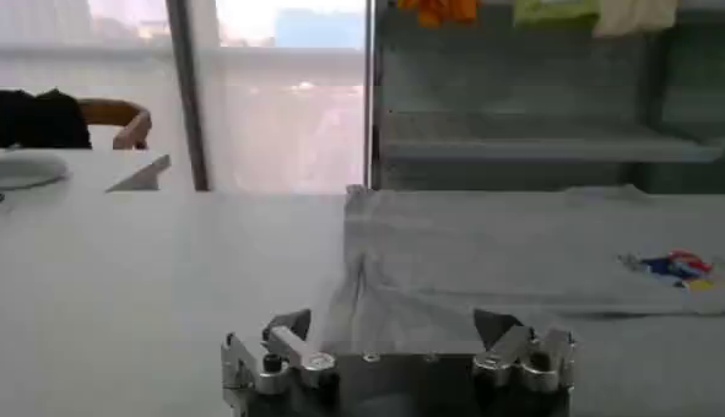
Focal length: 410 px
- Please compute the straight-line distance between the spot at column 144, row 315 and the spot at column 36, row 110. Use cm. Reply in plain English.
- Looks like 146.3 cm.
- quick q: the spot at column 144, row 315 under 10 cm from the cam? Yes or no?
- No.
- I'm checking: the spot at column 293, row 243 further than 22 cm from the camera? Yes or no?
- Yes.
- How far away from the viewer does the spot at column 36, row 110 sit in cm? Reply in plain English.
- Its depth is about 134.7 cm.
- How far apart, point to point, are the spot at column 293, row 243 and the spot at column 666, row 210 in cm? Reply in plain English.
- Best guess: 43.5 cm.
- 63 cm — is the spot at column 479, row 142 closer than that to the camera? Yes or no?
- No.
